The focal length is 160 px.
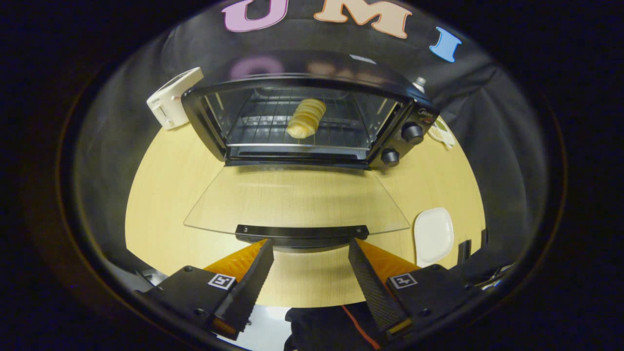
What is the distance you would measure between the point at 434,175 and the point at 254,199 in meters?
0.442

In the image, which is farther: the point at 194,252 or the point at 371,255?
the point at 194,252

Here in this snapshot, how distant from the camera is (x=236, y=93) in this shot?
0.222 meters

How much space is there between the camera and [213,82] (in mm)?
124

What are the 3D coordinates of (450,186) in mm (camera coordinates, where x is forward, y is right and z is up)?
(336, 385, -16)

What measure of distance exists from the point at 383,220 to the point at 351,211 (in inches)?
2.81

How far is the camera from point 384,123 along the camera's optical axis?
212 mm

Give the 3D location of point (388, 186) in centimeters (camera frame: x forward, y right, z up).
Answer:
(32.4, 16.0, -1.1)

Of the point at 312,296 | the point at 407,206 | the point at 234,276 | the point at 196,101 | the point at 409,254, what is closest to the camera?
the point at 234,276

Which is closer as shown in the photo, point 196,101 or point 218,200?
point 196,101

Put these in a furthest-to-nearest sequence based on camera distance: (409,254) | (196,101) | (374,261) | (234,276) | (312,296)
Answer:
(409,254)
(312,296)
(196,101)
(374,261)
(234,276)

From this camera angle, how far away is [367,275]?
0.279 ft

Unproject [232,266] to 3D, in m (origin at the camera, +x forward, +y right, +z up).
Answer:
(0.085, -0.058, -0.068)

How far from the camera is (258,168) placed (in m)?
0.294

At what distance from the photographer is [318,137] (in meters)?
0.307

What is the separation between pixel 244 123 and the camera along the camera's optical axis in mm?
284

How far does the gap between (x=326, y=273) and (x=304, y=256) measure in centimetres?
5.1

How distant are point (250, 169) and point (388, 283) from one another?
0.974 ft

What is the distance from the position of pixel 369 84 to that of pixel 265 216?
0.884 feet

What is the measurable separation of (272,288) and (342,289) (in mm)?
119

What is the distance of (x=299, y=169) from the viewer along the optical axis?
0.305m

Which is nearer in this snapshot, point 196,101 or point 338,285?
point 196,101

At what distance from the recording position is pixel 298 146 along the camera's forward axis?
277 millimetres
